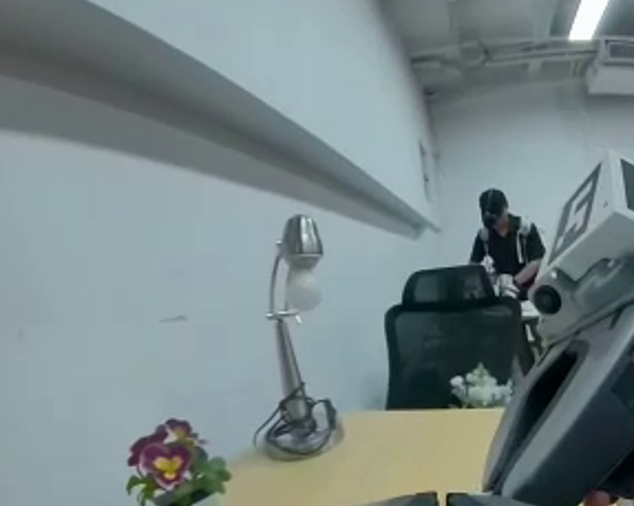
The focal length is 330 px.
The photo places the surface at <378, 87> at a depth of 206 cm.
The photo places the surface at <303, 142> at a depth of 117 cm.
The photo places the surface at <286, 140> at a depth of 114 cm.
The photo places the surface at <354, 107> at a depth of 159 cm.
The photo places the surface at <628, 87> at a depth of 255 cm.
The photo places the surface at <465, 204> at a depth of 357 cm.
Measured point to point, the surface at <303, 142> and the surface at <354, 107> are 56 cm apart.
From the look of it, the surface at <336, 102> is 139 cm from the camera.
